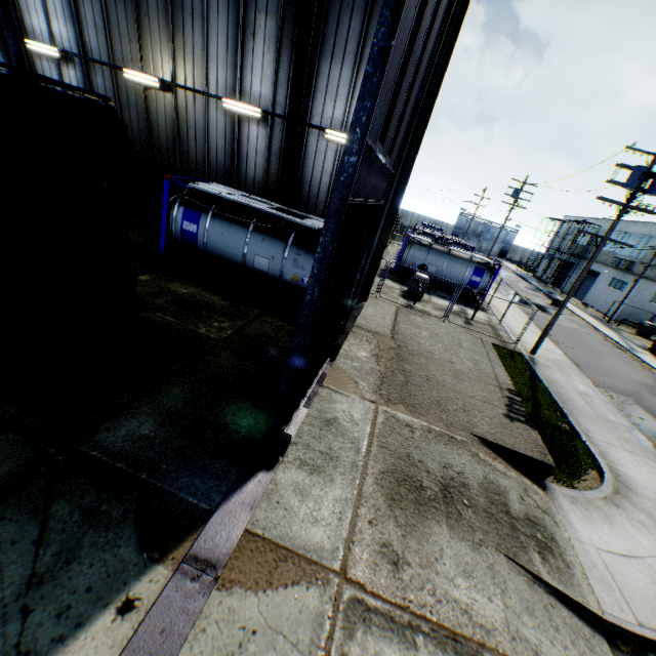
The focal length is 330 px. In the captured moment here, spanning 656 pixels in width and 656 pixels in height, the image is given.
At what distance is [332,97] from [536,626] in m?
14.6

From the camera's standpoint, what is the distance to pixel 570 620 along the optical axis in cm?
516

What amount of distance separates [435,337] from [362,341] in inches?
157

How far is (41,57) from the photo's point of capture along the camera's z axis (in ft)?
46.8

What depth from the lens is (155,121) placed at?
1420cm

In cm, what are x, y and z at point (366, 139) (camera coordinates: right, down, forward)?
(43, -210, 366)

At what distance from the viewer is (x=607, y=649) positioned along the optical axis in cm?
514

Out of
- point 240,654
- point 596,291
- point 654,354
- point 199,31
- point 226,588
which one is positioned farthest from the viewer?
point 596,291

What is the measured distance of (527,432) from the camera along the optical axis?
8.92m

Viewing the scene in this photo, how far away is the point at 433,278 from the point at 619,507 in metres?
18.2

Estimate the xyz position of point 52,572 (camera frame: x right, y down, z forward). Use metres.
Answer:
(-2.99, 2.66, 3.57)

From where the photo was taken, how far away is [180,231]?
1221cm

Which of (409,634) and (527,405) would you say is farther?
(527,405)

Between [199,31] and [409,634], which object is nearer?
[409,634]

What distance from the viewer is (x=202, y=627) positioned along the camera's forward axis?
11.5ft

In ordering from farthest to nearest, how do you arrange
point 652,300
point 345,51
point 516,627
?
point 652,300 > point 345,51 > point 516,627

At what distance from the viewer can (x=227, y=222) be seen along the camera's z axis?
1166 cm

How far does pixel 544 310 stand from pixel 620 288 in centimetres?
1208

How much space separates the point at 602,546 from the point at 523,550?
252 centimetres

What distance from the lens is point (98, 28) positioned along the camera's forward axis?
12.9 metres

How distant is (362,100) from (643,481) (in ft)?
40.5

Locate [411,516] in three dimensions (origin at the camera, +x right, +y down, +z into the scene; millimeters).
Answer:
(1400, 3152, 5496)

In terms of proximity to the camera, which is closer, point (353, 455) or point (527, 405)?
point (353, 455)
